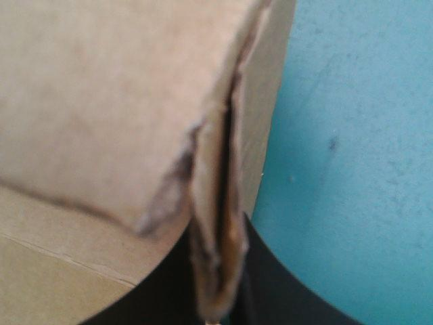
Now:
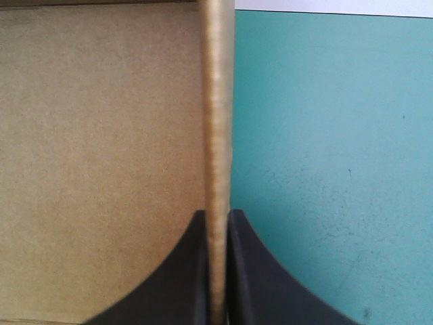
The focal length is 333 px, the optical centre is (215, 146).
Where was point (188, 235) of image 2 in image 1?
on the gripper
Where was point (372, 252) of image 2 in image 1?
[351, 53]
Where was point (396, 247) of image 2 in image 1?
[391, 41]
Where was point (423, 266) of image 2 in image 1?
[429, 67]
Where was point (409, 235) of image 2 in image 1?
[414, 20]
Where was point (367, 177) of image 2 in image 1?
out of view
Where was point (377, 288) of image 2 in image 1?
[353, 106]
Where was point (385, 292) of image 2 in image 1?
[364, 112]
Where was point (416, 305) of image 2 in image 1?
[410, 125]
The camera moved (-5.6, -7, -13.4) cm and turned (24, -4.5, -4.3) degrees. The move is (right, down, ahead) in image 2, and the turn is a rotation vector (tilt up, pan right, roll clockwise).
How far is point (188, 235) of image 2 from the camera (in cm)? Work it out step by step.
Same point in image 1: it moves with the camera, so can't triangulate
Estimated depth ≈ 9.9 cm
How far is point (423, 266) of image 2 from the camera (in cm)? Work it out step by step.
Same point in image 1: (429, 67)
Lens distortion: small
With the camera's turn undone = (429, 67) rotated by (-24, 4.5, 4.3) degrees = (468, 227)
Parallax in x = 468 − 423 = 45 px
Pixels from centre = 468 − 215 = 253 px
Depth = (focal length × move right − pixels from centre × move ahead) / parallax = (333 × (-5.6) − 253 × (-13.4)) / 45 = (-1864.8 − (-3390.2)) / 45 = 1525.4 / 45 = 33.9 cm
